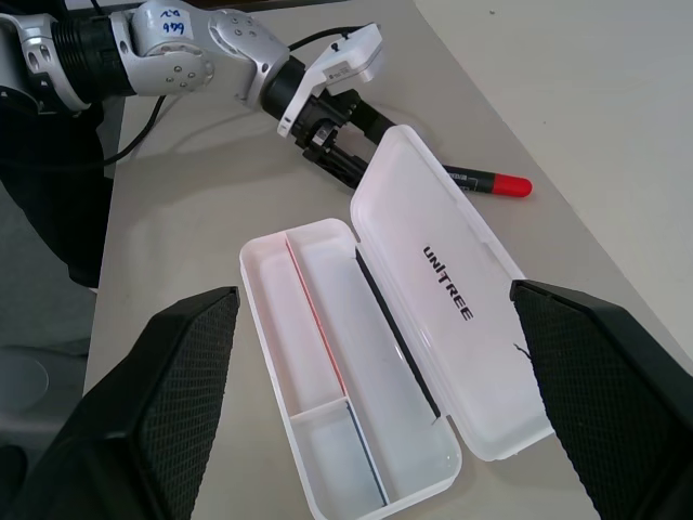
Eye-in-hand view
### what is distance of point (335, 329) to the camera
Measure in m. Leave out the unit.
0.29

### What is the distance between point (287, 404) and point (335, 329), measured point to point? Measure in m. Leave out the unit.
0.06

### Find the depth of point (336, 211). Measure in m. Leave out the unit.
0.37

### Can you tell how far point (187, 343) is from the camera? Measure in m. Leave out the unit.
0.07

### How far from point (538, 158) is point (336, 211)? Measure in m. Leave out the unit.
0.22

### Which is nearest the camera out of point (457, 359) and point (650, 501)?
point (650, 501)

